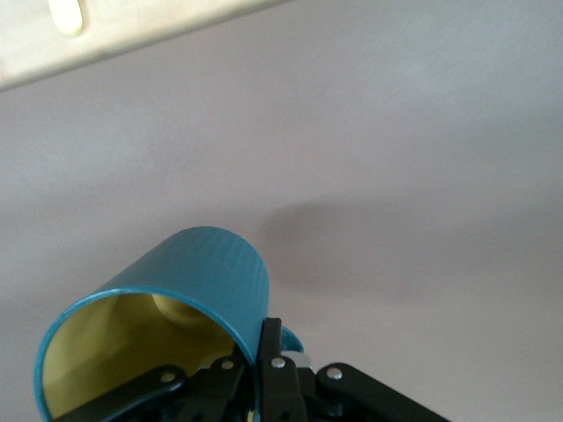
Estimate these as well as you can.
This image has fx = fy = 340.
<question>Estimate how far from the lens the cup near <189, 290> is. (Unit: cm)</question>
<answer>12.5 cm from the camera.</answer>
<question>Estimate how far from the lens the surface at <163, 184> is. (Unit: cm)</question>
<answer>29.5 cm from the camera.</answer>
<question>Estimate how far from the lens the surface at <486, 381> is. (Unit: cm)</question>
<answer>29.2 cm from the camera.</answer>
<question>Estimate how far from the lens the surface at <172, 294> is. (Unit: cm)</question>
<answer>12.1 cm from the camera.</answer>
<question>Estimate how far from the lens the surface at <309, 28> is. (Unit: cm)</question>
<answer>26.2 cm from the camera.</answer>
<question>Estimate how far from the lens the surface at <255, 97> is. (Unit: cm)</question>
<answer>27.7 cm from the camera.</answer>
